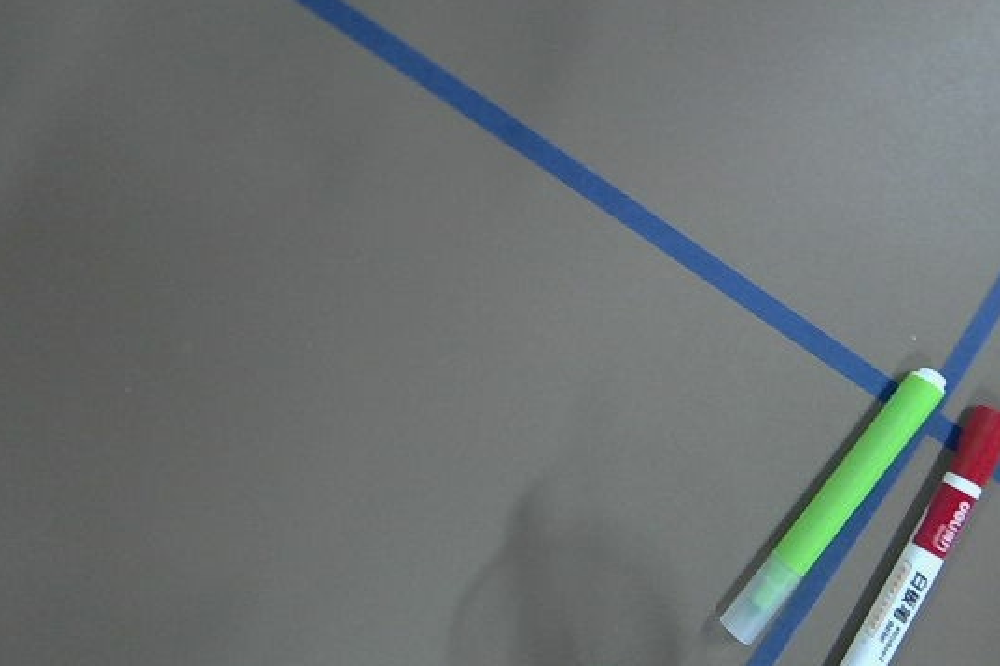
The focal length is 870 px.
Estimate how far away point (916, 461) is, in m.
0.36
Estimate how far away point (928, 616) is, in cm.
36.7
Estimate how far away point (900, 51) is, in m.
0.35
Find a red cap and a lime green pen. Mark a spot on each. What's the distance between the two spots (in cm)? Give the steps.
Red cap: pixel (987, 435), depth ≈ 35.1 cm
Lime green pen: pixel (913, 402), depth ≈ 34.7 cm
Gap across the image ≈ 3.5 cm
Depth gap = 35.1 − 34.7 = 0.4 cm
Straight-line distance = √(gap across the image² + depth gap²) = √(3.5² + 0.4²) = 3.5 cm
